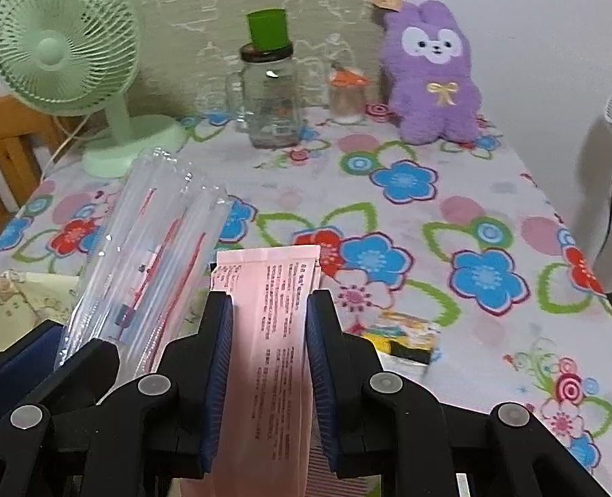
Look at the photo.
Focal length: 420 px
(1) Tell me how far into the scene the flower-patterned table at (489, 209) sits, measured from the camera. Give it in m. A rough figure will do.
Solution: About 0.44 m.
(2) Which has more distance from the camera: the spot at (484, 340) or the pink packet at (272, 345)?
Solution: The spot at (484, 340).
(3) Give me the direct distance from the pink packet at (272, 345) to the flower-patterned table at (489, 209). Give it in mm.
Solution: About 392 mm.
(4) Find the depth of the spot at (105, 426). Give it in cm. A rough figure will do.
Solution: About 7 cm.
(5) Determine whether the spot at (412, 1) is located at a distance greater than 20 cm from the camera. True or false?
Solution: True.
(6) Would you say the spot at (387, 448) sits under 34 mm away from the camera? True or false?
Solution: False.
